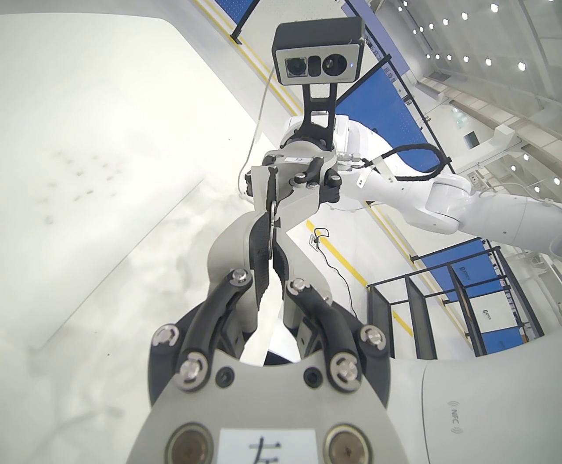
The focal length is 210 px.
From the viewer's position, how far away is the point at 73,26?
27.9cm

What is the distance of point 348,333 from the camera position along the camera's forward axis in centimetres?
7.0

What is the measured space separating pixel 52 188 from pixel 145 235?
101mm

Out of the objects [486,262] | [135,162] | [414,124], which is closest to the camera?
[135,162]

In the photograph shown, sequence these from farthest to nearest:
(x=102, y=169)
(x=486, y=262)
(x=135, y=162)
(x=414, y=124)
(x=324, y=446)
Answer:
(x=486, y=262)
(x=414, y=124)
(x=135, y=162)
(x=102, y=169)
(x=324, y=446)

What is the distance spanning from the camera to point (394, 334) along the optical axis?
221.2 centimetres

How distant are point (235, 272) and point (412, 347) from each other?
3.17 m

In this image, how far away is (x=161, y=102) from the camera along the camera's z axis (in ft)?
1.16

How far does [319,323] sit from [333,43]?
0.18 metres

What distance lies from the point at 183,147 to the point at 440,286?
5217 millimetres

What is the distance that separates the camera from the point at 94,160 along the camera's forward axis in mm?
243

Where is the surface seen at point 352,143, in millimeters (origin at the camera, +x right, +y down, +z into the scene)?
(109, -121, 284)

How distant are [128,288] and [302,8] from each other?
2.91 metres

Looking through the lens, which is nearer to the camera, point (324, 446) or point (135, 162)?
point (324, 446)

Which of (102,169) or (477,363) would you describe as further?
(477,363)

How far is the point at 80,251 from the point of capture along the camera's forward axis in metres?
0.20

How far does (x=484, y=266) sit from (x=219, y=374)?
14.553 feet

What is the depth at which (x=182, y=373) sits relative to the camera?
0.06 metres

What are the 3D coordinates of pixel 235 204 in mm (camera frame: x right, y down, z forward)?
(-70, -51, 392)

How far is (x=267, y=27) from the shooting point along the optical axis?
213.9 centimetres

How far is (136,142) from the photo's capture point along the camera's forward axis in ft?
0.96

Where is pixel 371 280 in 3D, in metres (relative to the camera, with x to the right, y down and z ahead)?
(1.099, 0.538, 2.313)

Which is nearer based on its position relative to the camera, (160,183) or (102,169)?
(102,169)
